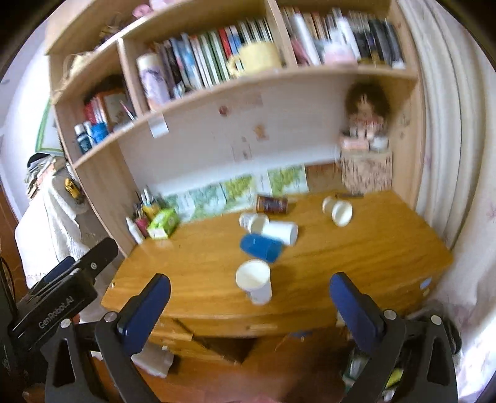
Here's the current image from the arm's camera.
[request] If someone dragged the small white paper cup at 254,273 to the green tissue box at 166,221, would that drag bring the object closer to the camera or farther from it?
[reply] Farther
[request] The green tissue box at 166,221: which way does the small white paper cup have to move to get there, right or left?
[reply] Left
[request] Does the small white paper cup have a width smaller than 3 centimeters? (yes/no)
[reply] No
